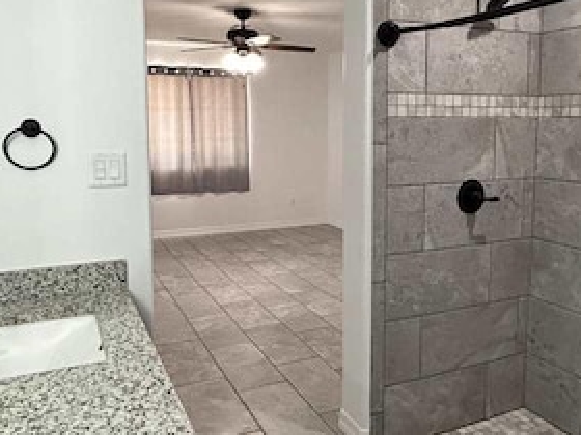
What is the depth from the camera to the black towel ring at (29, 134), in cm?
163.2
